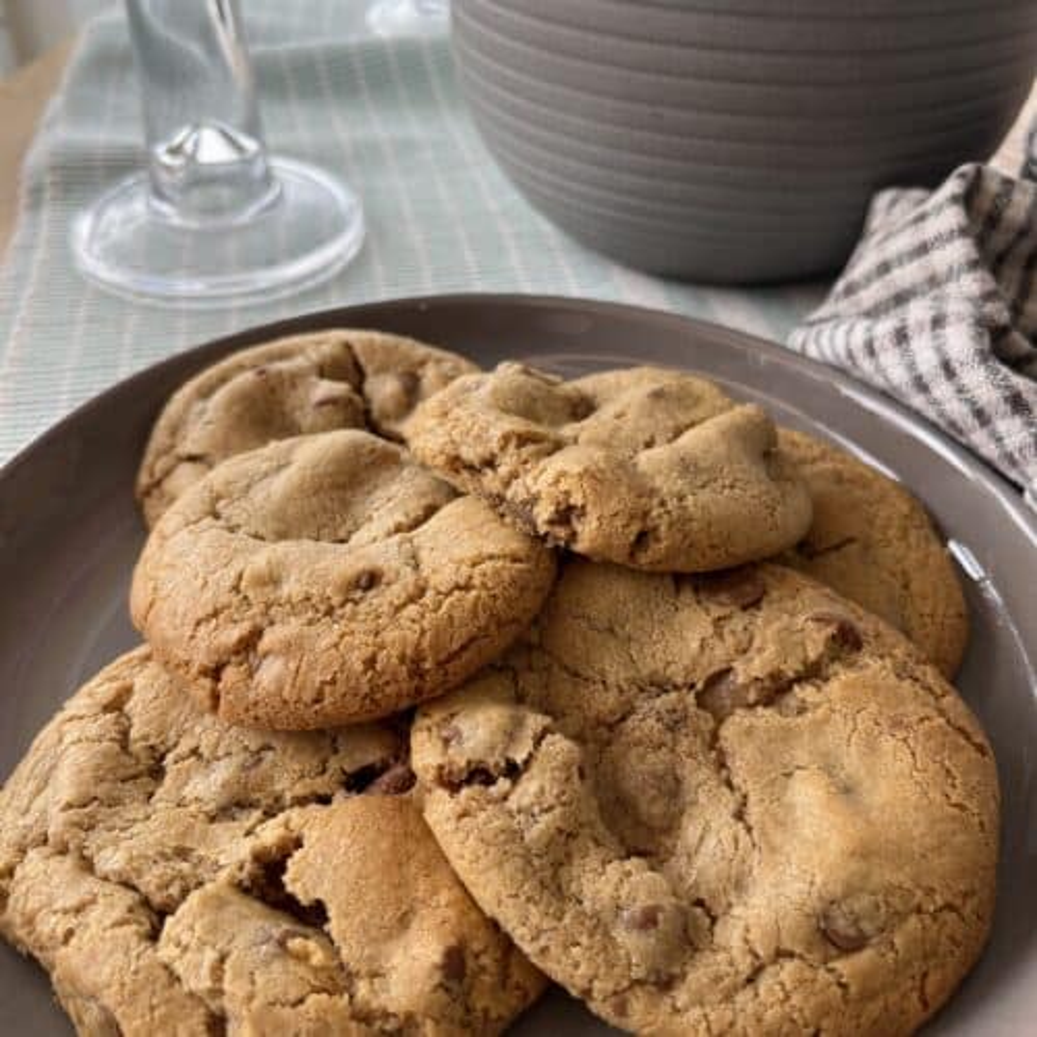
What depth would a depth sensor at the camera report for the chocolate chip cookie located at (330, 583) (mm)?
Answer: Looks like 357 mm.
Need to know how long the chocolate chip cookie located at (330, 583) is before moving on. Use mm.
Answer: around 76 mm
Length of the glass base located at (220, 245) (mm)?
Answer: It comes to about 81 mm.
The crinkled cookie top located at (617, 463) vs the glass base located at (220, 245), which is nearer the lens?
Answer: The crinkled cookie top sits closer.
